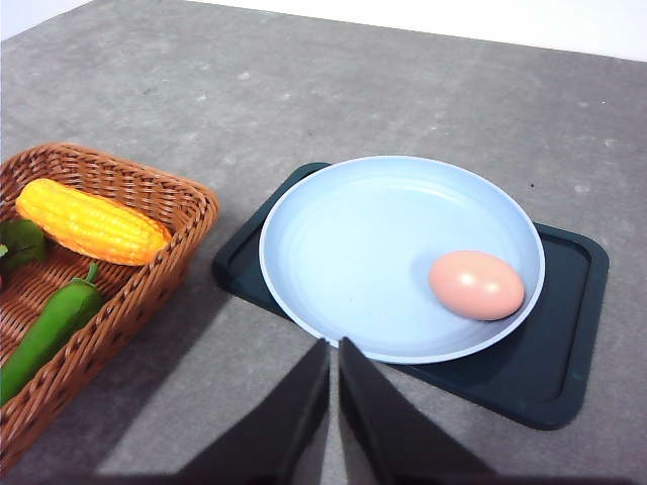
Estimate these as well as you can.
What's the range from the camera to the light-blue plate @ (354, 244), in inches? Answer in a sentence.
From the viewpoint of this photo, the light-blue plate @ (354, 244) is 14.0 inches away.

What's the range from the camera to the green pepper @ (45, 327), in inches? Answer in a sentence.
From the viewpoint of this photo, the green pepper @ (45, 327) is 10.8 inches away.

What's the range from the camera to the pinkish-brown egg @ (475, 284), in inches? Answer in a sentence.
From the viewpoint of this photo, the pinkish-brown egg @ (475, 284) is 11.1 inches away.

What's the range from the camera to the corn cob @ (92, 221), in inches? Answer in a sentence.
From the viewpoint of this photo, the corn cob @ (92, 221) is 12.8 inches away.

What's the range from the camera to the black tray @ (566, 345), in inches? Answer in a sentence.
From the viewpoint of this photo, the black tray @ (566, 345) is 11.5 inches away.

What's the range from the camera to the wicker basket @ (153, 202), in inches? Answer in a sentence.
From the viewpoint of this photo, the wicker basket @ (153, 202) is 14.0 inches away.

